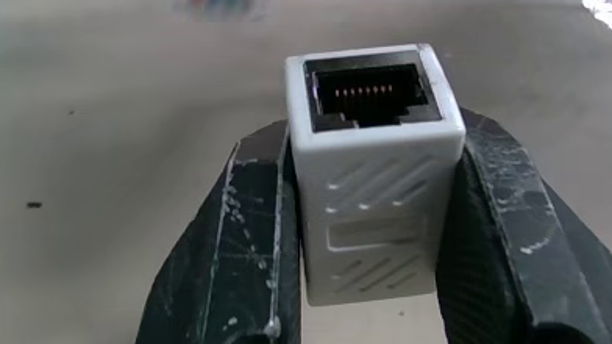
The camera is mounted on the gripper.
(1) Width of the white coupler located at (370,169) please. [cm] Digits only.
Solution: 2.0
